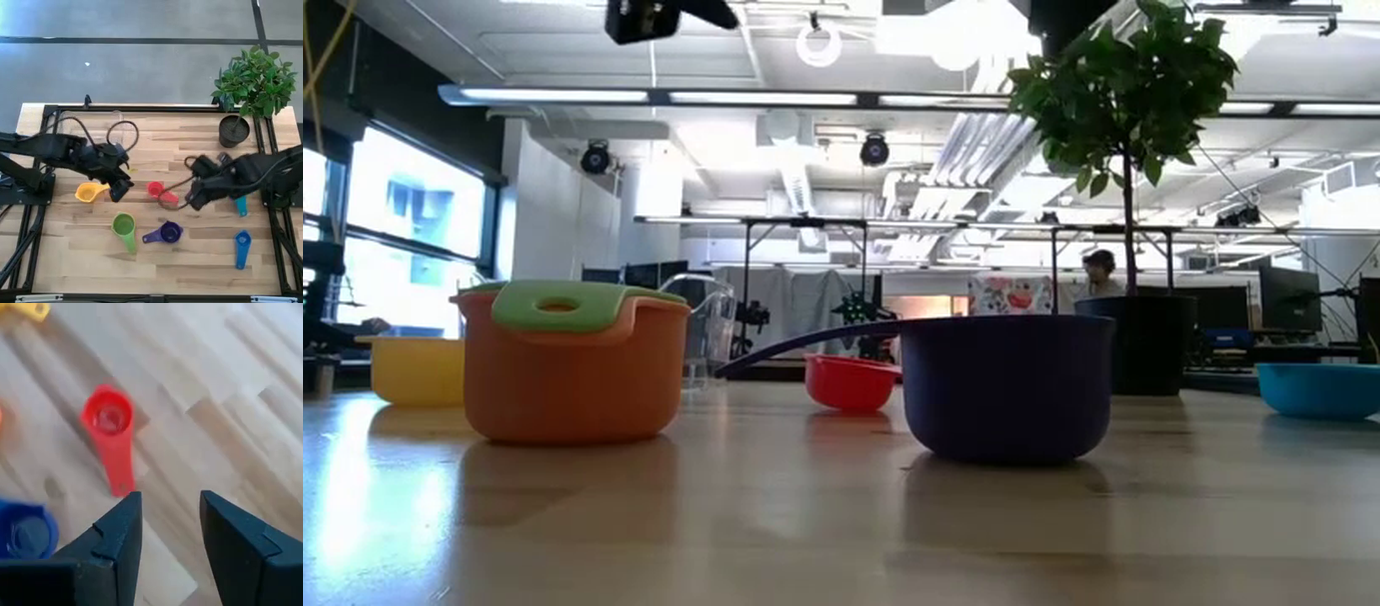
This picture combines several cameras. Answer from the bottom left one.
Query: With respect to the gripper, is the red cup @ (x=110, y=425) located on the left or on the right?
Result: left
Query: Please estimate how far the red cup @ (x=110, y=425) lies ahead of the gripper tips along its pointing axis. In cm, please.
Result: 24.9
